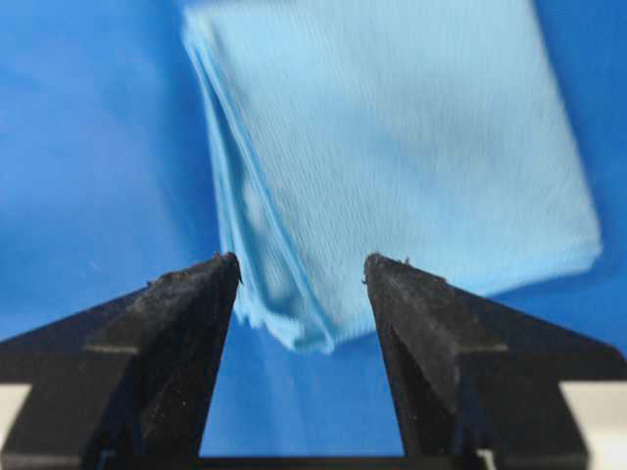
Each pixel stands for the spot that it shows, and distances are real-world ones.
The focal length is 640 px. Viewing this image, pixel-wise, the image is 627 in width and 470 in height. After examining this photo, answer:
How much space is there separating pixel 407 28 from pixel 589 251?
0.12 meters

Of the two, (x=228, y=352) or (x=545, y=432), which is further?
(x=228, y=352)

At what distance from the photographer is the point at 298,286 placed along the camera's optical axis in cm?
26.5

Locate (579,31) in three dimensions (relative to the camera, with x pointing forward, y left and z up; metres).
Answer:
(0.276, -0.117, 0.092)

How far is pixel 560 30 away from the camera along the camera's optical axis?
277 mm

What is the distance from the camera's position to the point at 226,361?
0.28 meters

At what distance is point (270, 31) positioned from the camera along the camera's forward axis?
0.904 ft

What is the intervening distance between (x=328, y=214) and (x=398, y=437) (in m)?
0.10

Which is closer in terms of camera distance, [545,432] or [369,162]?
[545,432]

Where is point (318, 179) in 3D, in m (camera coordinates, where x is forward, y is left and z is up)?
(0.270, -0.004, 0.027)

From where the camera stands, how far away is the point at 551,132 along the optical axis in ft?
0.86

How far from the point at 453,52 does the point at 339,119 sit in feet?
0.18

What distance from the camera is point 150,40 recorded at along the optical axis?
0.989 feet

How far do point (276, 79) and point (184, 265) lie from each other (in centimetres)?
9.1

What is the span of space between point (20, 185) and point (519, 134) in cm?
22.8

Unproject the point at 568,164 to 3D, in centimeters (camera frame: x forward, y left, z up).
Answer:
(26.0, -10.6, 3.2)

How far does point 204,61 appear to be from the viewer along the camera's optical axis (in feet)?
0.92

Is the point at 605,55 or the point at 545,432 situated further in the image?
the point at 605,55

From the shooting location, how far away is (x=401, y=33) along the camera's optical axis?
0.885 ft

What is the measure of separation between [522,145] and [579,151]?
0.093 feet

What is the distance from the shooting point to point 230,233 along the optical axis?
0.923 ft
